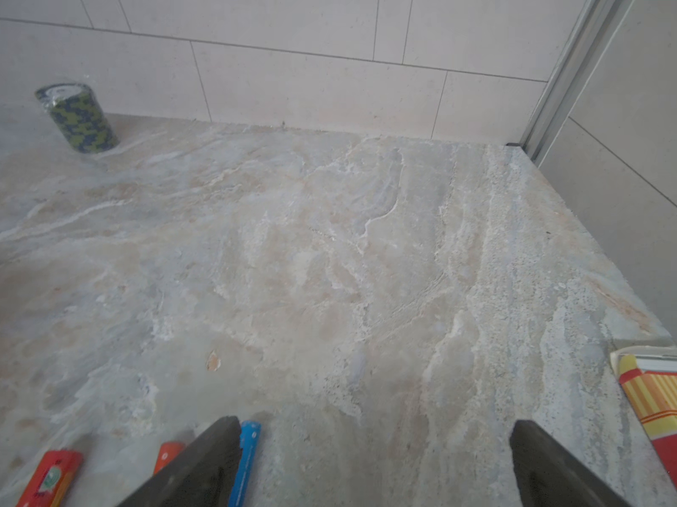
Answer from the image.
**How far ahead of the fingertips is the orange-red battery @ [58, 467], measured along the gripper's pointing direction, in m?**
0.014 m

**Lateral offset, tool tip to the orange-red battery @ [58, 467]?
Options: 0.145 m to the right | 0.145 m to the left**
0.145 m to the left

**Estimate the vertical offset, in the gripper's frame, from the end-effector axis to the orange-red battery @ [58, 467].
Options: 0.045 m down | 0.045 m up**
0.045 m down

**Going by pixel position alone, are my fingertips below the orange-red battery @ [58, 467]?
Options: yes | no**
no

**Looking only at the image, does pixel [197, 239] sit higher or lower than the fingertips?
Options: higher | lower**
higher

